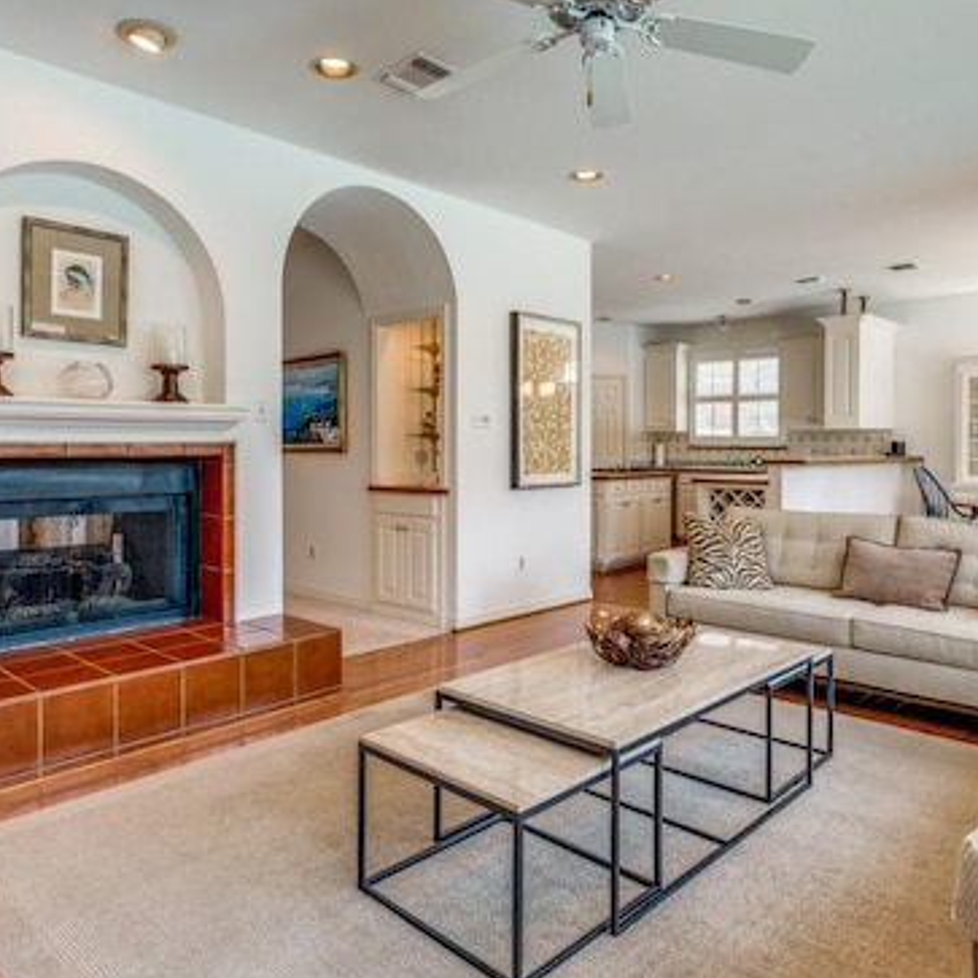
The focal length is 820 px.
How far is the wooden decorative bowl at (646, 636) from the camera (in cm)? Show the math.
Opposite edges: (585, 625), (690, 644)
True size ≈ 34.7 cm
Apparent size = √((690 − 585)² + (644 − 625)²) = 107 px
Depth = focal length × true size ÷ apparent size = 820 × 34.7 ÷ 107 = 265.9 cm
